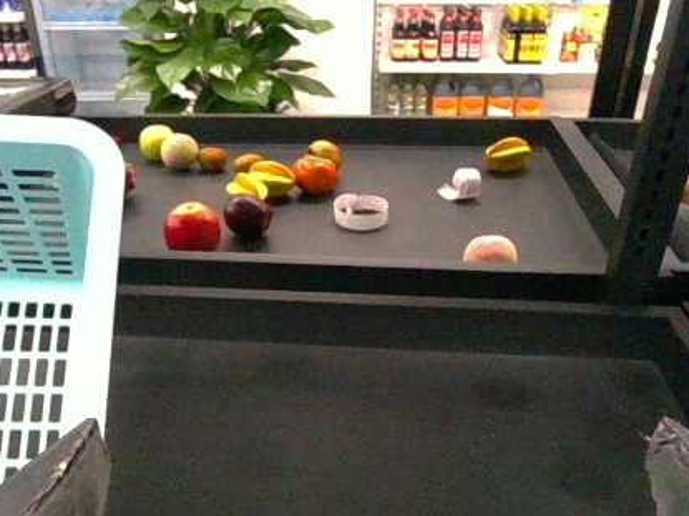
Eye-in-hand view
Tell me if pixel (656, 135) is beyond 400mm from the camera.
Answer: Yes.
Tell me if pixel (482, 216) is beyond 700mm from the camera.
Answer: Yes.
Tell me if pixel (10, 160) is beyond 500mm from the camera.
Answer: No.
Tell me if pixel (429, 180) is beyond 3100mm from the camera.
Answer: No.
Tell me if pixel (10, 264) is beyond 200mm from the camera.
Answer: Yes.
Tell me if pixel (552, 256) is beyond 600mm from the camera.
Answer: Yes.
